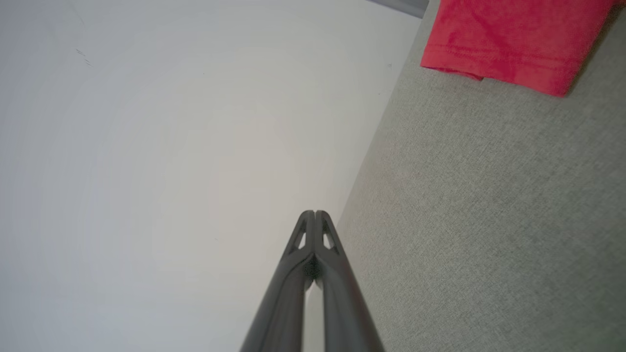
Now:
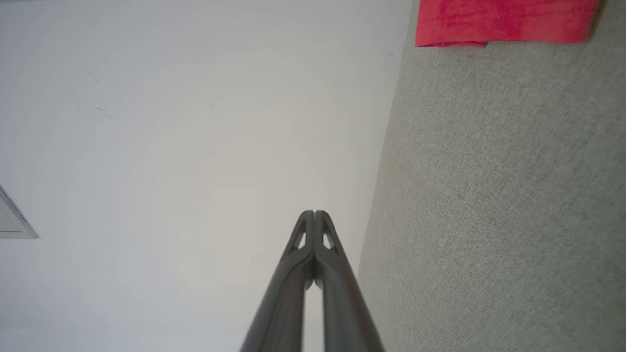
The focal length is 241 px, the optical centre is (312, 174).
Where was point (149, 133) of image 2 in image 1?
[132, 91]
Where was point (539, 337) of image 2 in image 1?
[480, 336]
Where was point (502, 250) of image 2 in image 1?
[462, 258]
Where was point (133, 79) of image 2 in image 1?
[126, 32]
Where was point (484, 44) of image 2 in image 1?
[480, 78]
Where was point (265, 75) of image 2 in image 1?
[266, 58]
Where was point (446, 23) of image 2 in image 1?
[453, 52]
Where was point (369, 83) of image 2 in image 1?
[364, 89]
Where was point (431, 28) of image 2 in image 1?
[438, 53]
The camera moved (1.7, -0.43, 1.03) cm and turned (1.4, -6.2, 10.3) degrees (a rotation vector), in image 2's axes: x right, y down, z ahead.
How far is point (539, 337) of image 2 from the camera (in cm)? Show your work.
Match in image 1: (480, 336)
Lens distortion: too large to triangulate
Estimated depth ~ 12.7 cm
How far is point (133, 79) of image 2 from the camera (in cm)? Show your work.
Match in image 1: (126, 32)
Lens distortion: too large to triangulate
Estimated depth ~ 50.9 cm
